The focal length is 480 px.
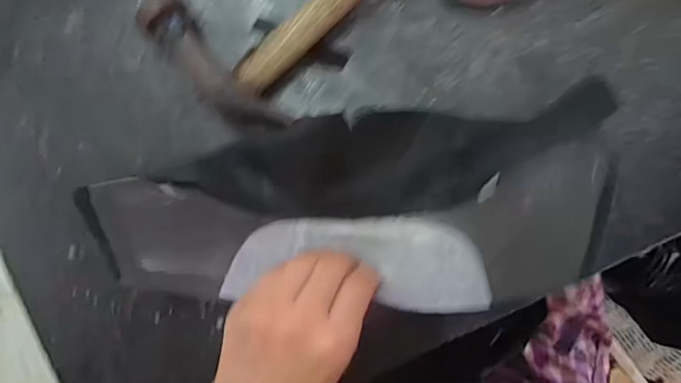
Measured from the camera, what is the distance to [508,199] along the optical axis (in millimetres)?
266

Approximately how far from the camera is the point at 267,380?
24.0cm

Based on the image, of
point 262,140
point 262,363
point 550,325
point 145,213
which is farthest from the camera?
point 550,325

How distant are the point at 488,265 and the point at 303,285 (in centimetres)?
10.6

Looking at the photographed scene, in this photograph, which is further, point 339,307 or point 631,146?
point 631,146

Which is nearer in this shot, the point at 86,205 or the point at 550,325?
the point at 86,205

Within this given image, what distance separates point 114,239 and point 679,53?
14.17 inches

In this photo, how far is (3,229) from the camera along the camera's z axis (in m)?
0.32

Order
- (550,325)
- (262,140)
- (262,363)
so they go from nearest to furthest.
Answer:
(262,363) → (262,140) → (550,325)

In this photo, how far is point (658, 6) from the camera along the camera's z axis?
0.995 feet

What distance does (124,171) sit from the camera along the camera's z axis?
1.057 ft

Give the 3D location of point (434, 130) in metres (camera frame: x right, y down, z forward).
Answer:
(0.059, -0.039, 0.302)

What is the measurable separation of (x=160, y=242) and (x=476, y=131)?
0.656 ft

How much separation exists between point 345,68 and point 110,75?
160 millimetres

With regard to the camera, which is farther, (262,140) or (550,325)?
(550,325)

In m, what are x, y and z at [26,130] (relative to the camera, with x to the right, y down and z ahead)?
(-0.211, -0.041, 0.320)

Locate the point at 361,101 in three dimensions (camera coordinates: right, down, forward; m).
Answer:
(0.014, -0.059, 0.315)

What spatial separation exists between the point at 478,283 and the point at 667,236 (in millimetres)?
130

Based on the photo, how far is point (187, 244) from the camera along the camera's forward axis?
0.935 feet

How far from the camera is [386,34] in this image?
0.32 meters

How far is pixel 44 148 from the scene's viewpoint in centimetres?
32.3

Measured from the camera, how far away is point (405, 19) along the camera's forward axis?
1.032ft

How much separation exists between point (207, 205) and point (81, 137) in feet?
0.36
